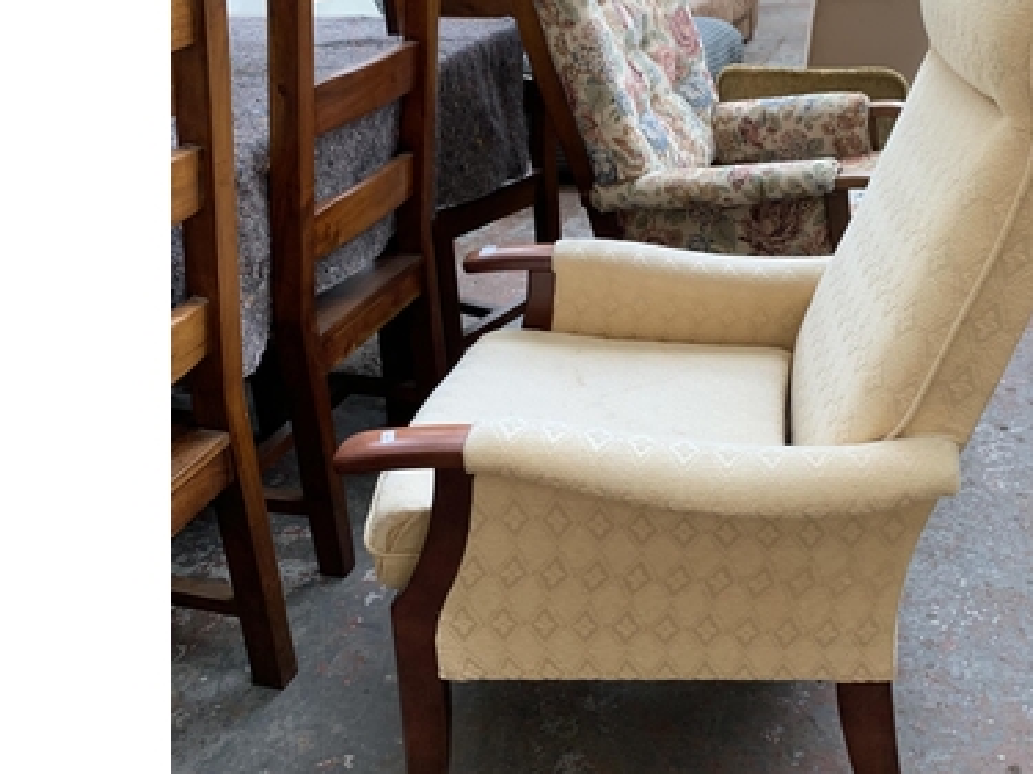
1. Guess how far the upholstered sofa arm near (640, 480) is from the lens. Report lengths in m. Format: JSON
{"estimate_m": 1.59}
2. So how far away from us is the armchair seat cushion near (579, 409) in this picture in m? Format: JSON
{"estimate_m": 1.90}
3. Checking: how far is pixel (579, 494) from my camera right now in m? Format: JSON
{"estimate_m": 1.62}
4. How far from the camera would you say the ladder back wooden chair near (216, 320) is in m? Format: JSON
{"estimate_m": 1.79}
